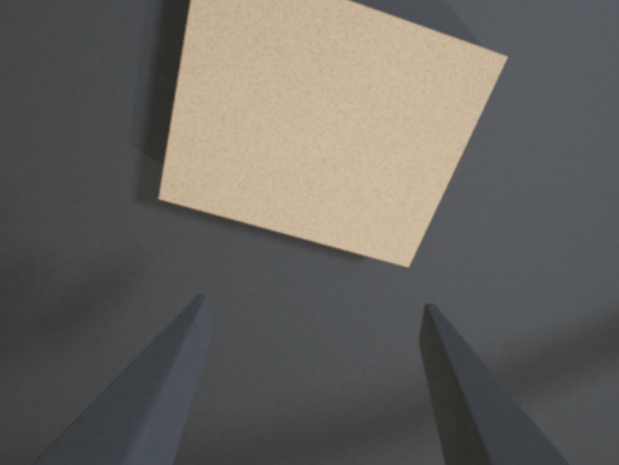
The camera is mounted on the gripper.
In this image, the depth of the point at (216, 202) is roughly 13.4 in.
In this image, the depth of the point at (247, 387) is roughly 19.5 in.
In this image, the depth of the box near (317, 112) is roughly 12.2 in.
